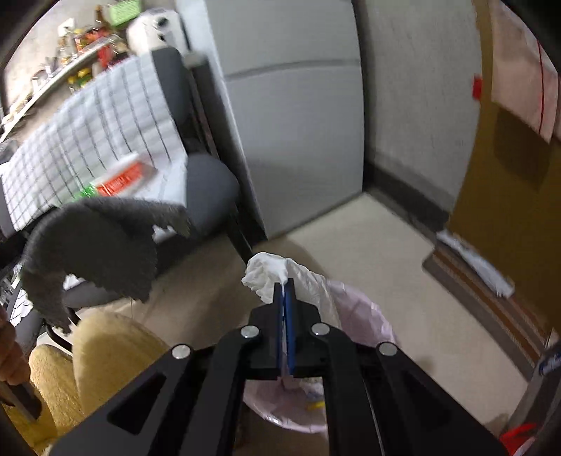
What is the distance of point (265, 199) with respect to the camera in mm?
728

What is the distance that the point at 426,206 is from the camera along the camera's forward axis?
74.0 centimetres

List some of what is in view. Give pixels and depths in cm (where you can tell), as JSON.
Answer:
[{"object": "white tissue", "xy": [270, 271]}, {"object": "lined bin", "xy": [365, 315], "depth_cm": 35.8}]

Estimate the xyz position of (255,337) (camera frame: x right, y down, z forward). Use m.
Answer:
(-0.009, 0.038, 0.074)

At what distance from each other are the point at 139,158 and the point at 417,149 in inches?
36.54

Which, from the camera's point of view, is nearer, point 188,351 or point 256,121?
point 188,351

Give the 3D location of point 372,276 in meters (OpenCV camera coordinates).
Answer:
(0.316, 0.137, 0.685)

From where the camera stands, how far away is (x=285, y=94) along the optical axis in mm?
525

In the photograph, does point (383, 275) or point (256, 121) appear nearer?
point (256, 121)

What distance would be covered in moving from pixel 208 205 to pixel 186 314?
1.913 ft

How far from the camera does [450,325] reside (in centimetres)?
48.7

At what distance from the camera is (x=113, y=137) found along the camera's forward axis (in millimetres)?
395

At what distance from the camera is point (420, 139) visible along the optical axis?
2.019ft

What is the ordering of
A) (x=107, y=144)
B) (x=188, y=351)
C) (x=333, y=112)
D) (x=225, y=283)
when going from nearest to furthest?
(x=188, y=351) < (x=107, y=144) < (x=333, y=112) < (x=225, y=283)

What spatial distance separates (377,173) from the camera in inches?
35.98

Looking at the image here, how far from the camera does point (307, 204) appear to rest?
2.756ft

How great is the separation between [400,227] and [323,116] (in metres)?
0.542

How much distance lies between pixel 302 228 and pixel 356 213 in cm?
25.3
